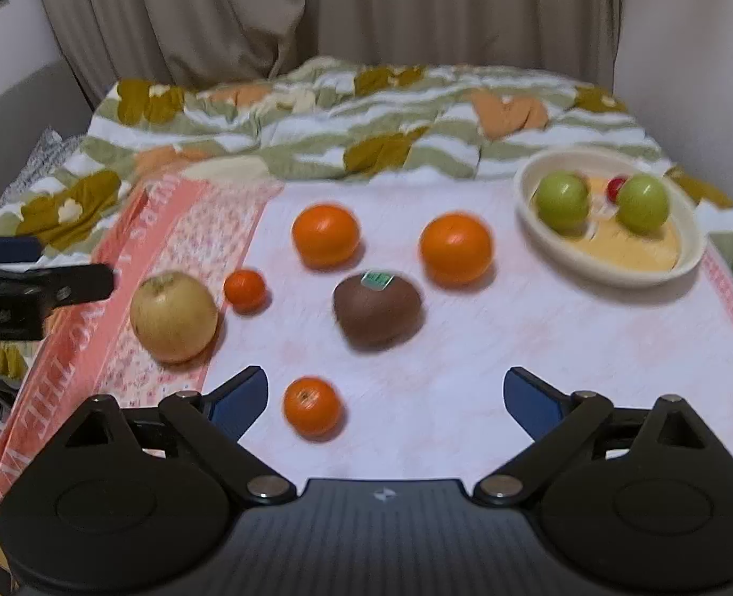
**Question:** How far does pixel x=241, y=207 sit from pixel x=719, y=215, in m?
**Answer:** About 0.708 m

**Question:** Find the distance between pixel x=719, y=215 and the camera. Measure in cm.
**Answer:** About 44.1 cm

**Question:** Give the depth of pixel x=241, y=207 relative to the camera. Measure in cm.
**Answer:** About 42.6 cm

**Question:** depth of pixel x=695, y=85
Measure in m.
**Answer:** About 0.654 m

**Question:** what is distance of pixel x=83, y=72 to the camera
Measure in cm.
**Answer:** About 112.5 cm

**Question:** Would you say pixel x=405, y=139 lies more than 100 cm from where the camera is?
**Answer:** No

